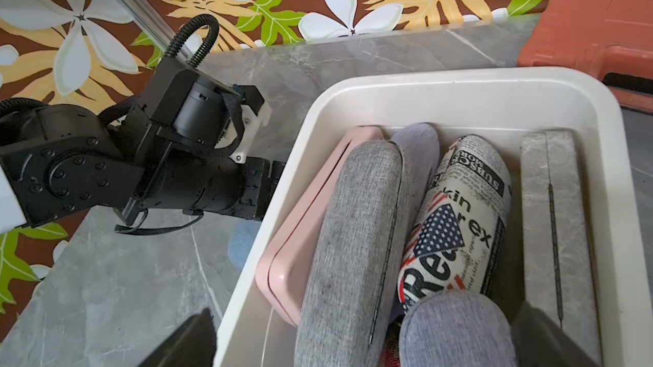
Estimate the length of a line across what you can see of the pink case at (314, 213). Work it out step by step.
Actual span ≈ 15.4 cm
Opposite edges: (272, 306), (354, 127)
Span in pixels = √((354 - 272)² + (306 - 127)²) = 197 px
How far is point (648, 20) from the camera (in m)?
0.374
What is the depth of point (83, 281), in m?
0.552
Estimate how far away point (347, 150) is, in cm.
29.9
